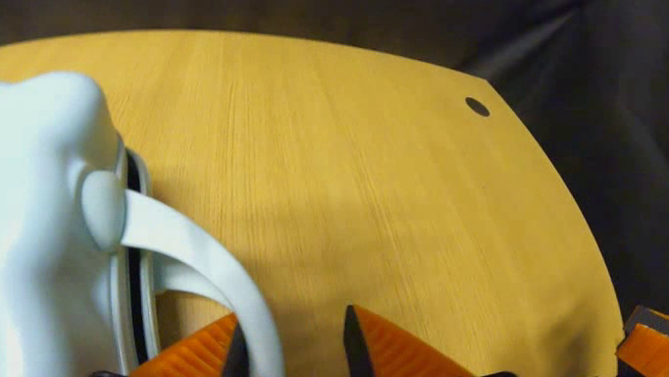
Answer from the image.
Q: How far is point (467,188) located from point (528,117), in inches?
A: 18.5 in
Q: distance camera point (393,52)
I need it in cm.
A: 56.2 cm
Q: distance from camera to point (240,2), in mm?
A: 392 mm
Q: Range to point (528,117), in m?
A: 0.652 m
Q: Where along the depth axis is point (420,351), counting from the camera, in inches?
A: 3.8 in
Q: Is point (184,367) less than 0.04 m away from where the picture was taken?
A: No
